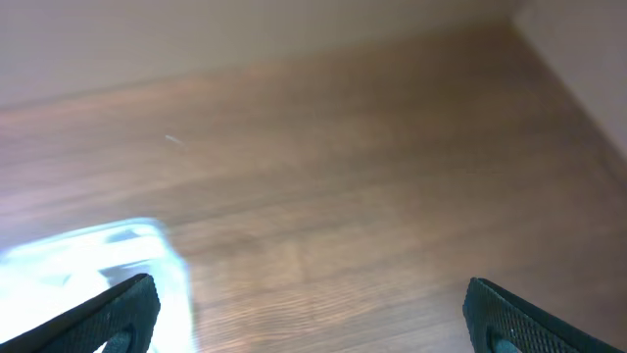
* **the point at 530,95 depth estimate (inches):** 19.9
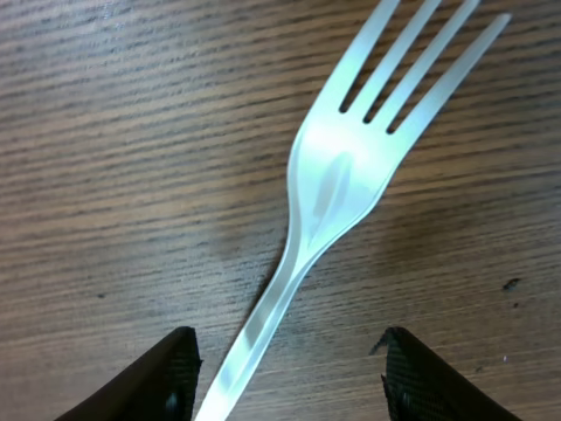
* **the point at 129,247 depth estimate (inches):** 4.6
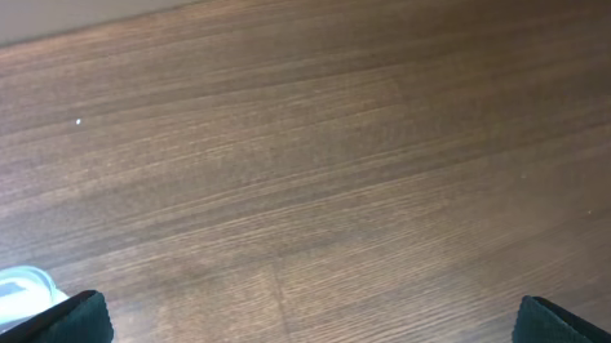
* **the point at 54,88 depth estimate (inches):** 15.6
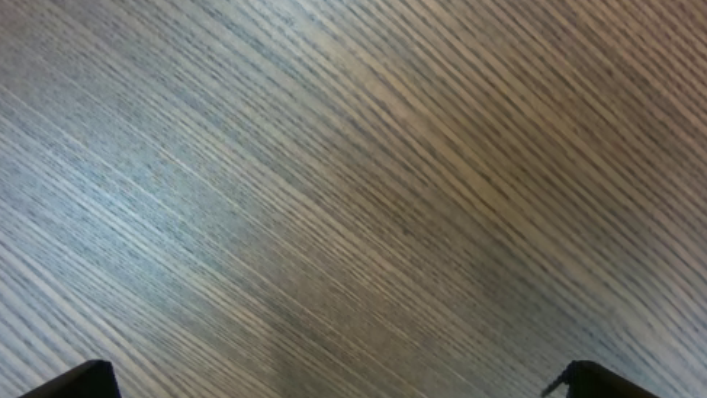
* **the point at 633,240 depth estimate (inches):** 5.7
